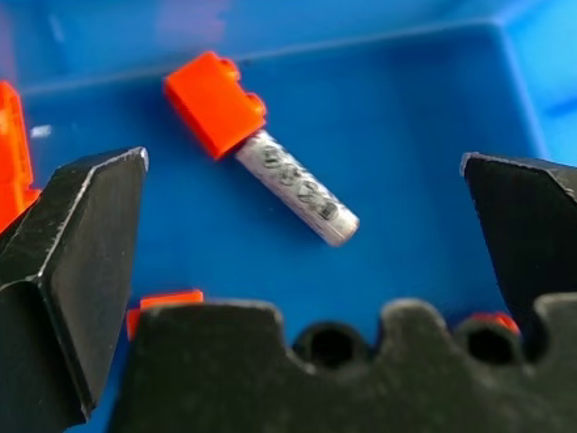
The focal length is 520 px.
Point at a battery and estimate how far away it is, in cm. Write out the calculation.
Position in the image: (297, 189)
Edges: (246, 140), (349, 238)
Size in the image = √((349 − 246)² + (238 − 140)²) = 142 px
Actual size ≈ 4.6 cm
Distance from the camera = focal length × actual size ÷ size in the image = 520 × 4.6 ÷ 142 = 16.8 cm
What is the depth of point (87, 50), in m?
0.154
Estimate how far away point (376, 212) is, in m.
0.187
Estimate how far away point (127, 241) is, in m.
0.086
